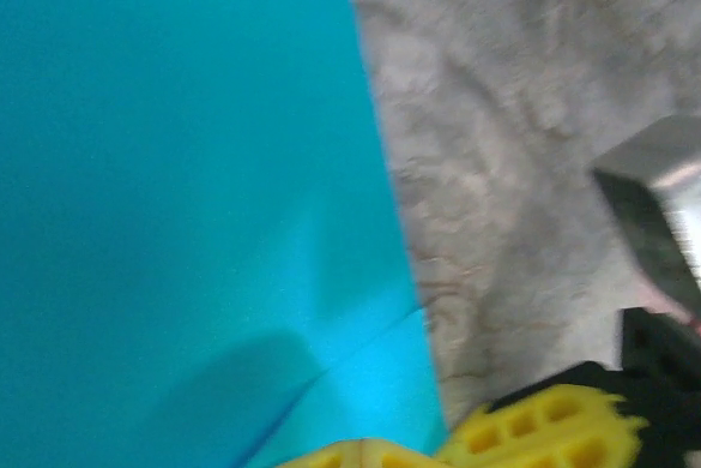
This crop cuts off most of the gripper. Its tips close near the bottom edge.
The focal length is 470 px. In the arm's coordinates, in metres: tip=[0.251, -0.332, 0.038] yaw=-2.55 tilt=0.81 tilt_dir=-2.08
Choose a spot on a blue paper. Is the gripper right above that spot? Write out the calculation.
Blue paper: at (183, 246)
Going straight down, the gripper lands at: (297, 434)
Error right in the picture ≈ -0.024 m
Error up in the picture ≈ 0.043 m
Picture right, in the arm's axes = (cos(yaw), sin(yaw)) = (cos(-2.55), sin(-2.55)) = (-0.830, -0.558)
Picture up, in the arm's axes = (-sin(yaw), cos(yaw)) = (0.558, -0.830)
Move = error right · picture right + error up · picture up = -0.024 · (-0.830, -0.558) + 0.043 · (0.558, -0.830) = (0.044, -0.022) m
New position = tip + move = (0.251, -0.332) + (0.044, -0.022) = (0.295, -0.354) m
Distance to move = √(0.044² + (-0.022)²) = 0.049 m
Lined up (within 0.02 m)? 0.049 ≥ 0.02, so no
